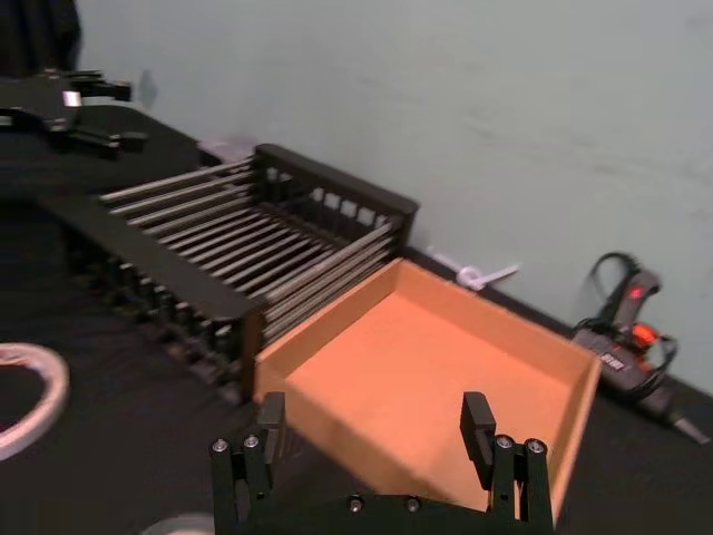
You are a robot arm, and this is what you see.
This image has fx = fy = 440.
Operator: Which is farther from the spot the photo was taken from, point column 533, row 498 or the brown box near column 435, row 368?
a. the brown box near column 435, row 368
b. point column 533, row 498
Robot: a
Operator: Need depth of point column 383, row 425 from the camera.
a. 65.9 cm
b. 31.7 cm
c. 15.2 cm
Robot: b
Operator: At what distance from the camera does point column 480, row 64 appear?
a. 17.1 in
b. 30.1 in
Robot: a
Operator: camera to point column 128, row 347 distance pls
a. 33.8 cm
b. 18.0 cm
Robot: a
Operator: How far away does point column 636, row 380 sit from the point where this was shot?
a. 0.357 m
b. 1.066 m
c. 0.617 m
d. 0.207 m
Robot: a
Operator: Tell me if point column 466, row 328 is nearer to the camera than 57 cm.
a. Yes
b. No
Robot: a
